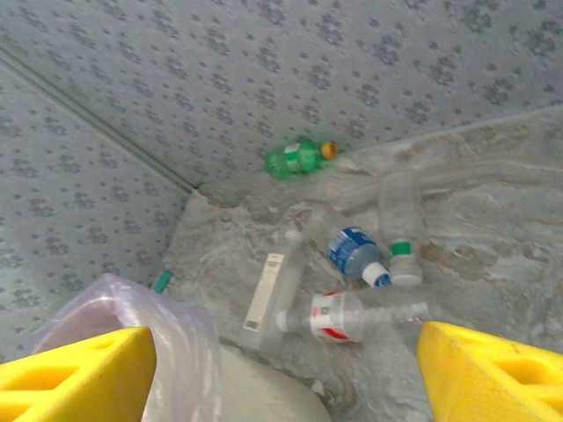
Input: need width of the blue-capped bottle near [348, 248]
Measure in cm. Tell me briefly.
Output: The blue-capped bottle near [348, 248]: about 6 cm.
Input: How far is the blue-capped bottle near [348, 248] from me, looking through this camera in cm? Tell me briefly.
Output: Close to 48 cm.
